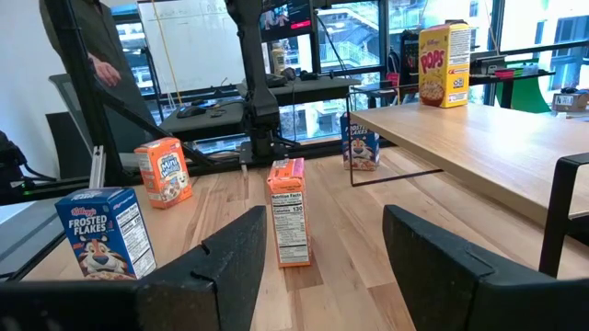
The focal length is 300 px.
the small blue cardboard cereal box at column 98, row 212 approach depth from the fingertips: 19.9 cm
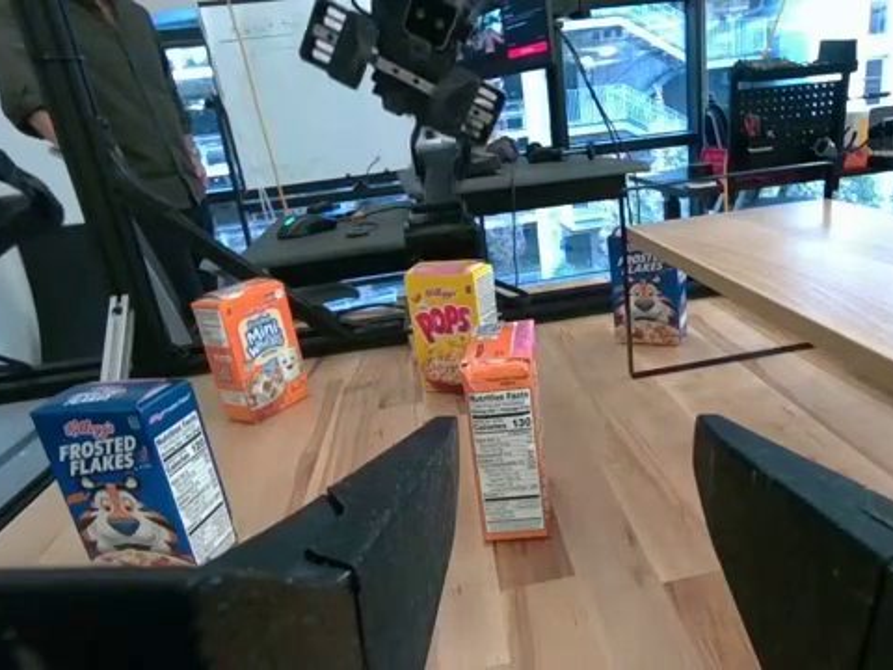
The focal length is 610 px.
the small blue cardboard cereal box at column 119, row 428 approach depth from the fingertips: 19.9 cm
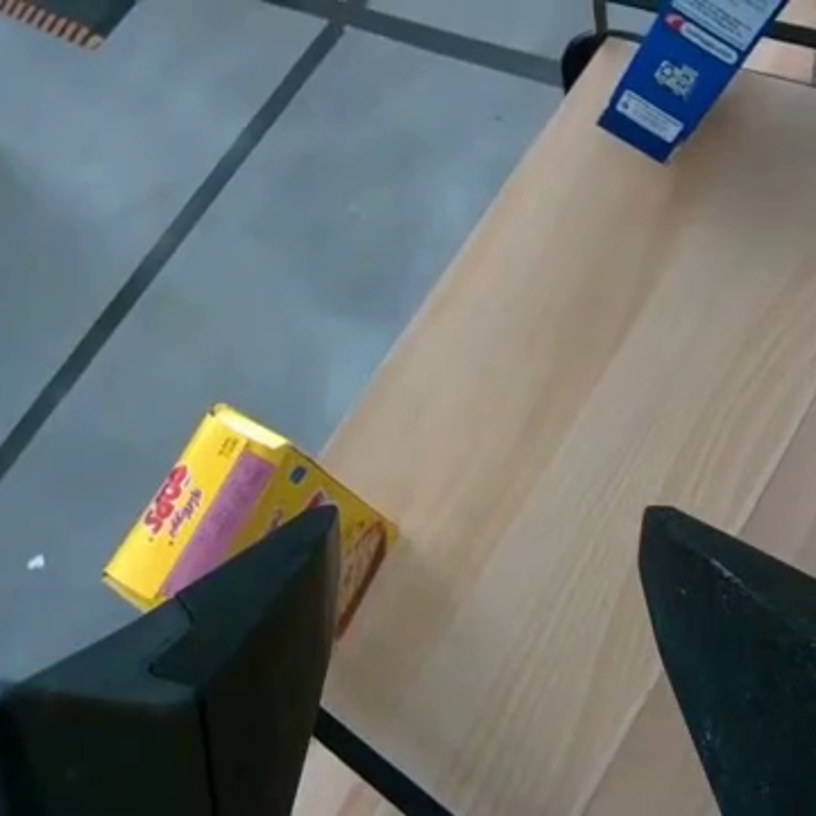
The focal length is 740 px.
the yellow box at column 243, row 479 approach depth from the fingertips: 12.8 cm
